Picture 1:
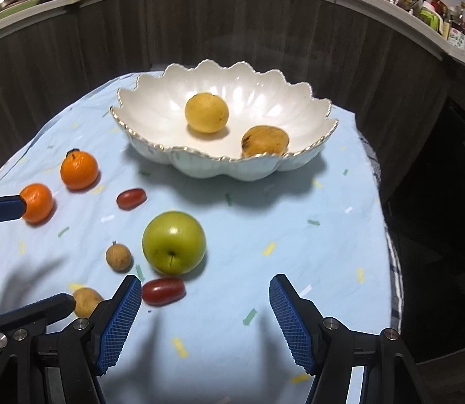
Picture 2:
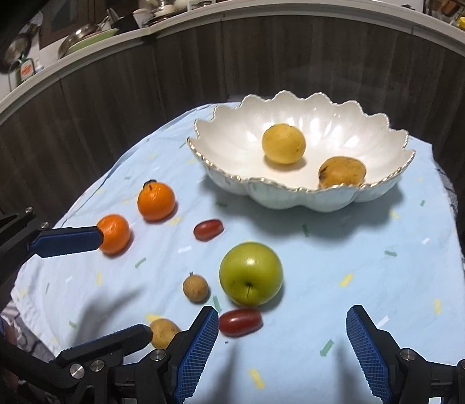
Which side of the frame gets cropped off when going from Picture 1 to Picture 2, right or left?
right
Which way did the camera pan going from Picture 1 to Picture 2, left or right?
left
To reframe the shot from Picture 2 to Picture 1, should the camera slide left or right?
right
